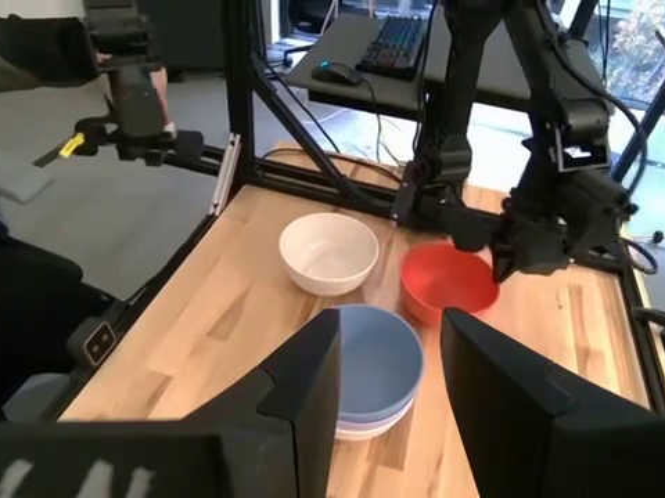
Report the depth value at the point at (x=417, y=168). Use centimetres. Approximately 79.8 centimetres.
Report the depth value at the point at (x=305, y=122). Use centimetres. Approximately 246.1 centimetres.
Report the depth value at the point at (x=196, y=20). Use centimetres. Approximately 290.2 centimetres.
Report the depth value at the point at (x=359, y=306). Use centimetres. Approximately 55.3 centimetres.
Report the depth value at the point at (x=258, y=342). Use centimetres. Approximately 64.2 centimetres.
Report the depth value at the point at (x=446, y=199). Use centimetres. Approximately 81.6 centimetres.
